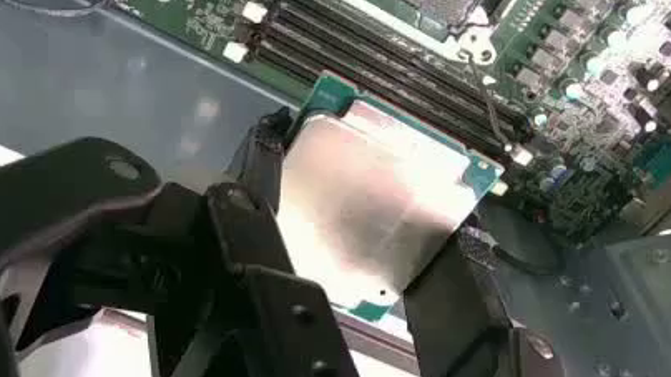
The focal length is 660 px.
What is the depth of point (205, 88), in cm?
29.4
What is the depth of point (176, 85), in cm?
28.3
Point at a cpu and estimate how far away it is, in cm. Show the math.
Pixel: (371, 201)
Opposite edges: (282, 159), (439, 246)
Size in the image = sqrt((439 - 282)**2 + (246 - 159)**2) = 179 px
Actual size ~ 4.2 cm
Depth = focal length * actual size / size in the image = 660 * 4.2 / 179 = 15.5 cm
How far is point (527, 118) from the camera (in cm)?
32.7
